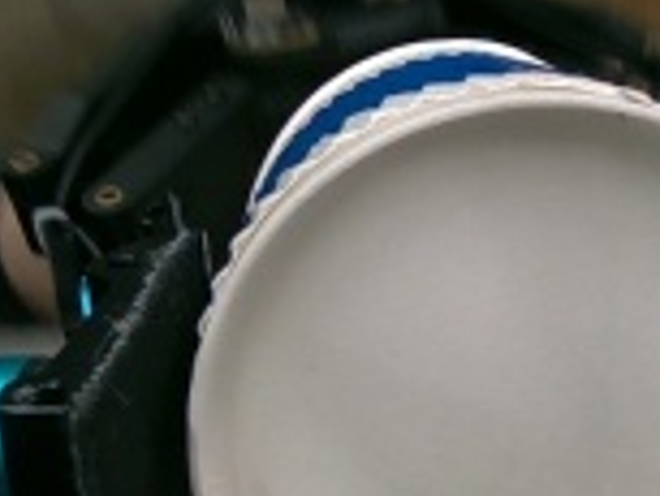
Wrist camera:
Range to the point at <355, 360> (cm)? Estimated at 8.0 centimeters.
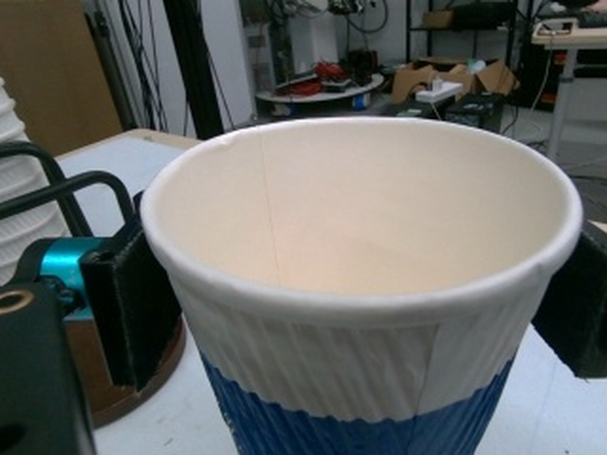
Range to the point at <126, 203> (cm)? Estimated at 21.0 centimeters.
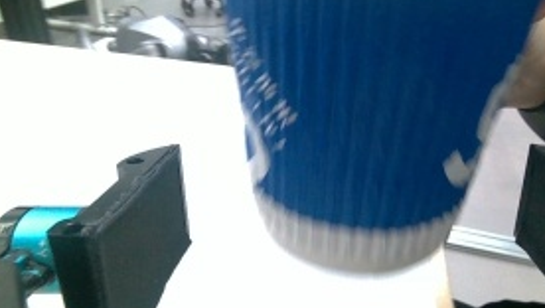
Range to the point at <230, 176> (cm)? Estimated at 33.6 centimeters.
